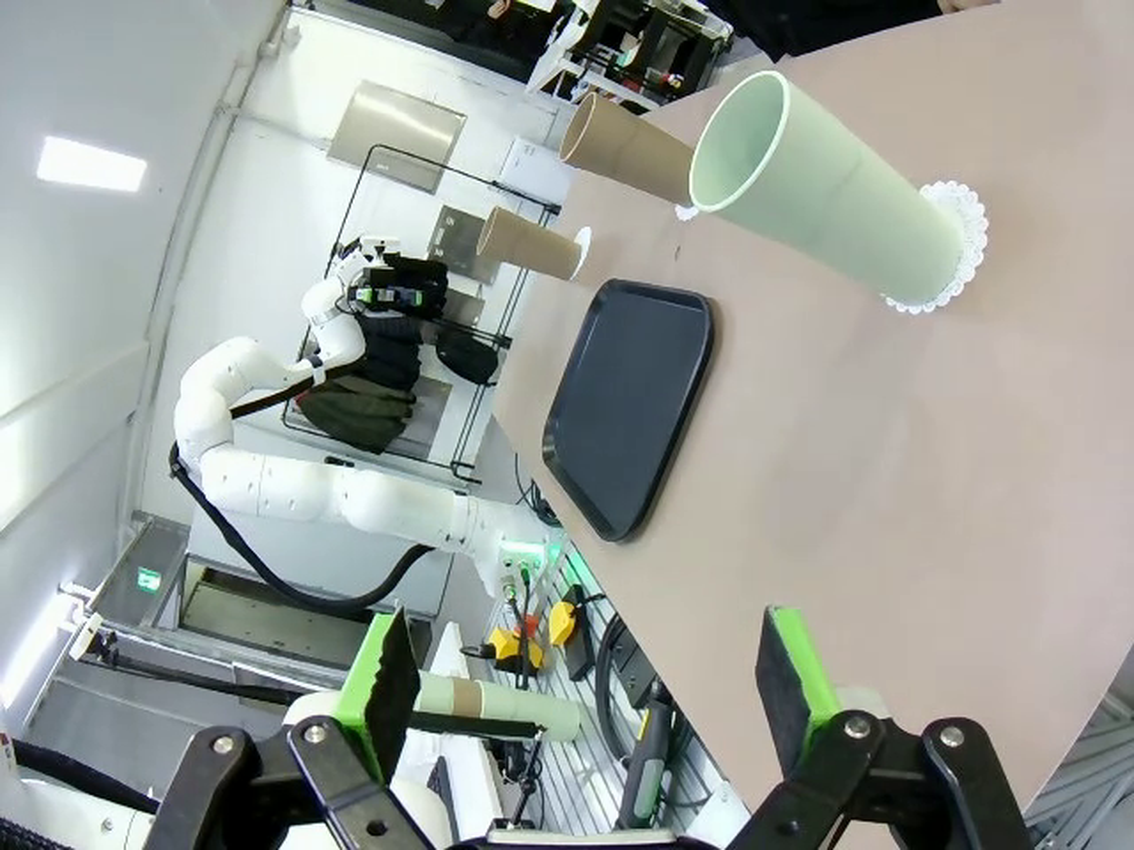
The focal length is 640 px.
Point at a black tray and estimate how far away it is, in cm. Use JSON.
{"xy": [644, 346], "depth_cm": 71.2}
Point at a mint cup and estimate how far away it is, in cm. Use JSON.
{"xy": [776, 169], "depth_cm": 27.6}
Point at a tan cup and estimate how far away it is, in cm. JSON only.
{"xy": [608, 142], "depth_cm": 61.4}
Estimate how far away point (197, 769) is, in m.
0.079
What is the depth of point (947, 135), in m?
0.354
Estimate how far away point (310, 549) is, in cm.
437.5
